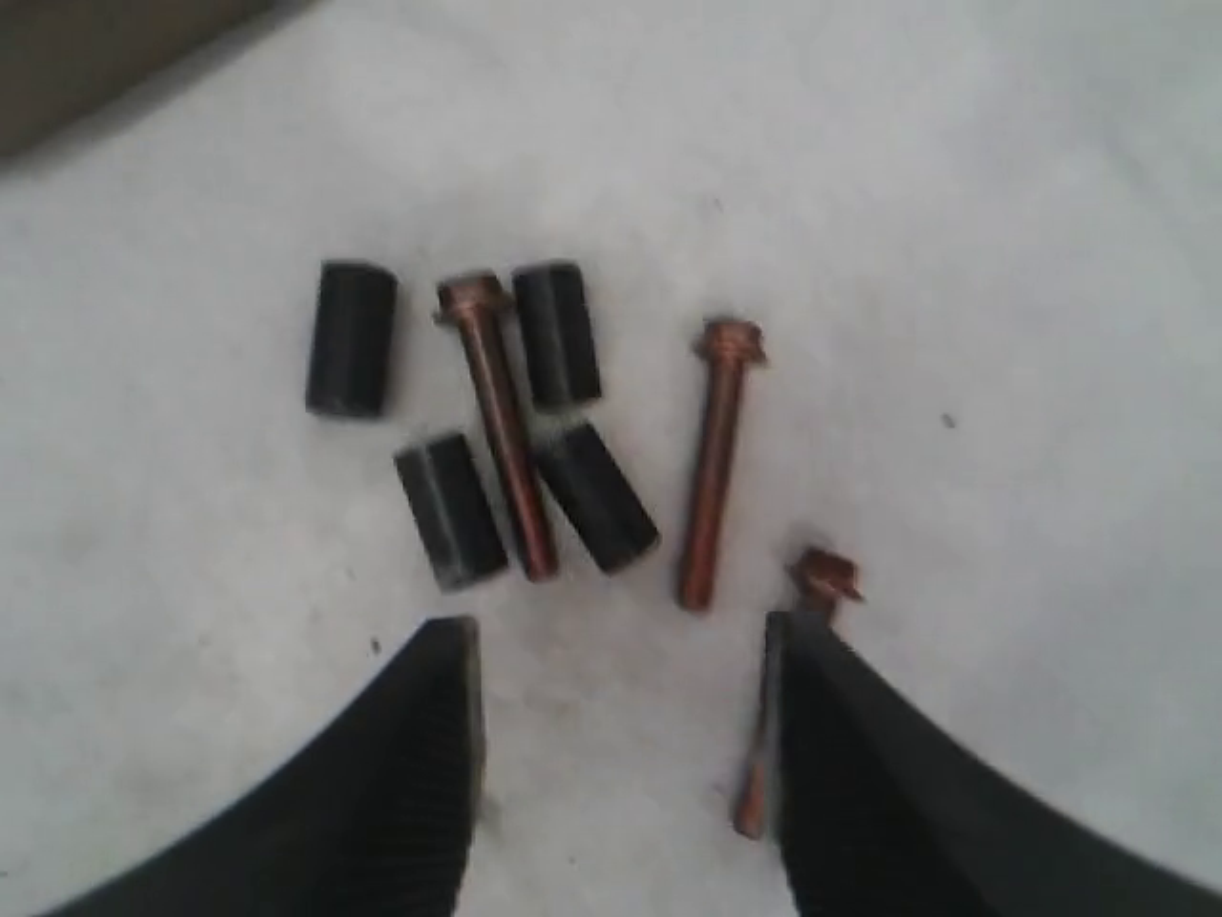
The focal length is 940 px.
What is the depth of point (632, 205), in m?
0.246
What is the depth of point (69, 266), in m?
0.211
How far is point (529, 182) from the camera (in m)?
0.240
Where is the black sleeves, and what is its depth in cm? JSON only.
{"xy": [356, 341], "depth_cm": 21.3}
